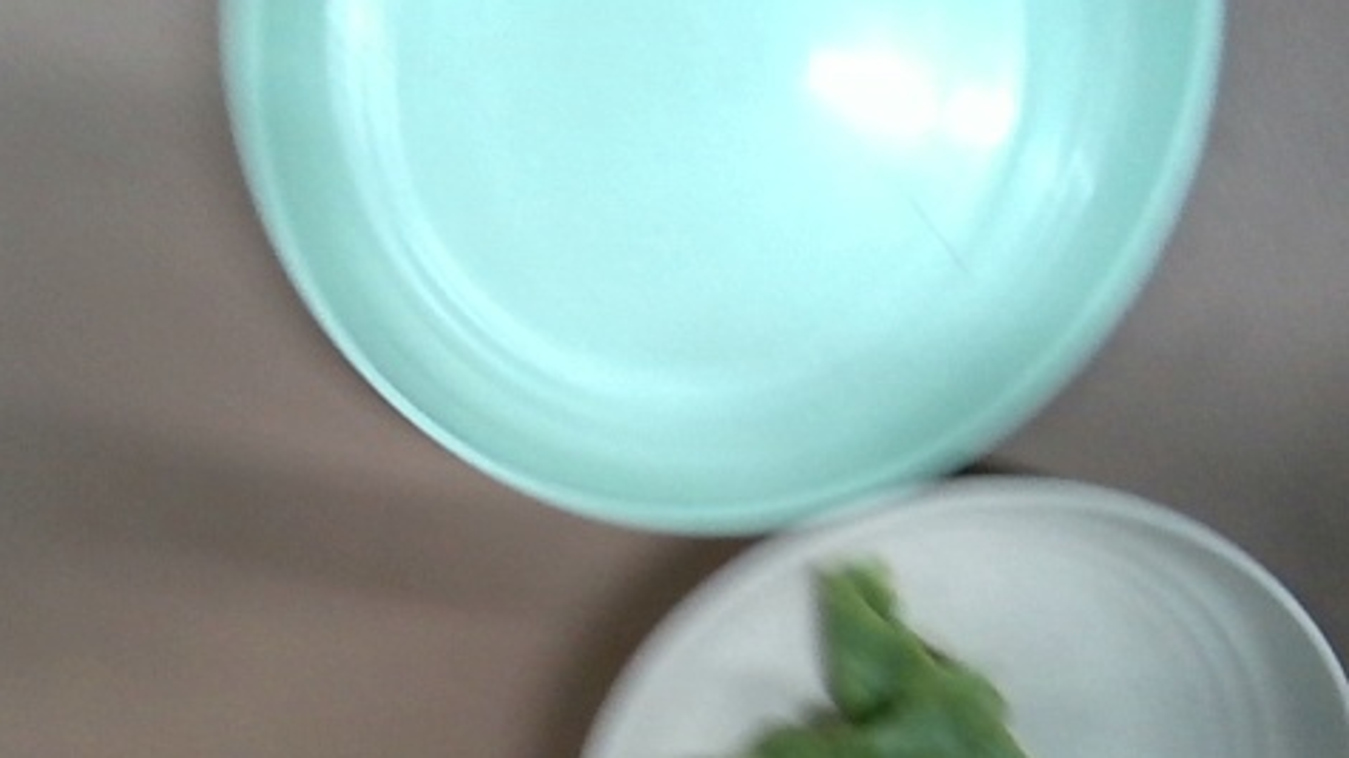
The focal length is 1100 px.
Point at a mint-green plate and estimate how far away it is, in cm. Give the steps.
Pixel: (722, 132)
Edges: (242, 150), (1199, 150)
Apparent size = 1199 - 242 = 957 px
Actual size ~ 19.8 cm
Distance from the camera = focal length * actual size / apparent size = 1100 * 19.8 / 957 = 22.8 cm
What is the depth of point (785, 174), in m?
0.25
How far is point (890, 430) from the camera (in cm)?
25.2
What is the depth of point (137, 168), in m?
0.25
